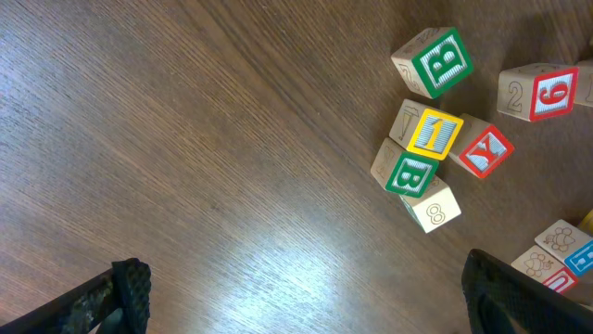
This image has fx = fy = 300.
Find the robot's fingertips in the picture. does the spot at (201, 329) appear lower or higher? lower
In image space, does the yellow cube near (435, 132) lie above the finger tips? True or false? true
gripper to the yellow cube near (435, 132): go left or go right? right
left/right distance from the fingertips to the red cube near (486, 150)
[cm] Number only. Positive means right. 13.0
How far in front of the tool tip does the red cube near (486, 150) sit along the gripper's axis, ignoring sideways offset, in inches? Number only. 4.6
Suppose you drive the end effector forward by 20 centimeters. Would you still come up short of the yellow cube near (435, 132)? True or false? false
